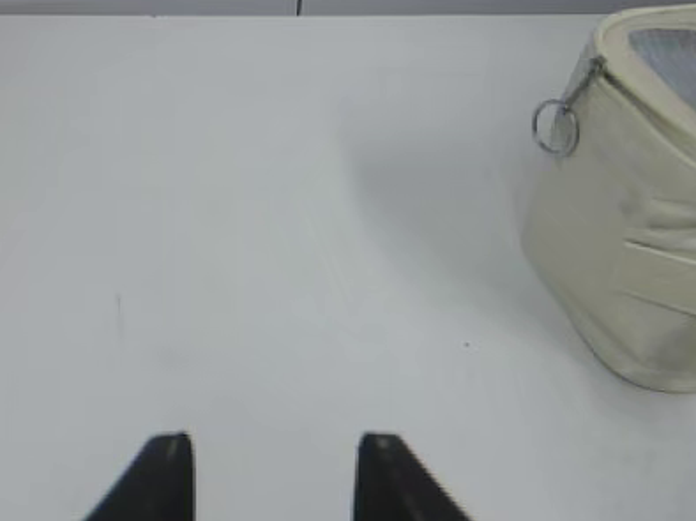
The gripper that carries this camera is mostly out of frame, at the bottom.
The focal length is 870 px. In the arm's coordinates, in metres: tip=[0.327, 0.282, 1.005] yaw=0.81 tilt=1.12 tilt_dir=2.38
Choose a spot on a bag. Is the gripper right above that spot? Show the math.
Bag: at (680, 214)
Spot straight below the gripper: below the image
Error right in the image ~ 0.181 m
Error up in the image ~ 0.218 m
Image right, in the arm's axes = (cos(yaw), sin(yaw)) = (cos(0.81), sin(0.81)) = (0.689, 0.724)
Image up, in the arm's axes = (-sin(yaw), cos(yaw)) = (-0.724, 0.689)
Move = error right * image right + error up * image up = 0.181 * (0.689, 0.724) + 0.218 * (-0.724, 0.689) = (-0.033, 0.281) m
New position = tip + move = (0.327, 0.282) + (-0.033, 0.281) = (0.294, 0.563) m
Distance to move = sqrt((-0.033)**2 + 0.281**2) = 0.283 m
Lined up (within 0.02 m)? 0.283 >= 0.02, so no
